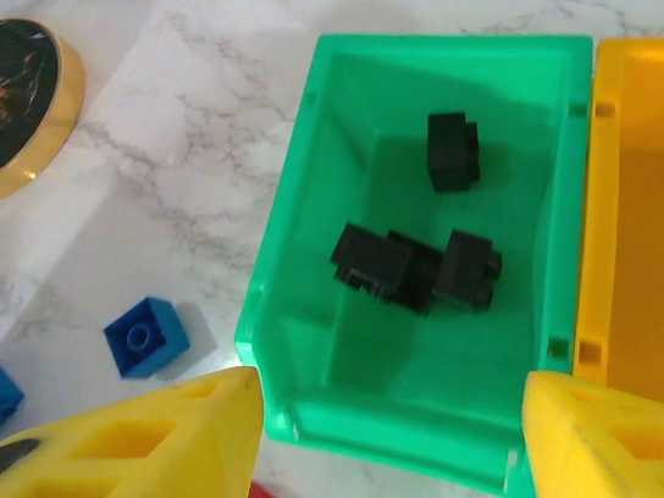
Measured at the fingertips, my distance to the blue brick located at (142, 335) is 21.9 centimeters.
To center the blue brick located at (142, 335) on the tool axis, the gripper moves 13.8 centimeters to the left and 10.0 centimeters down.
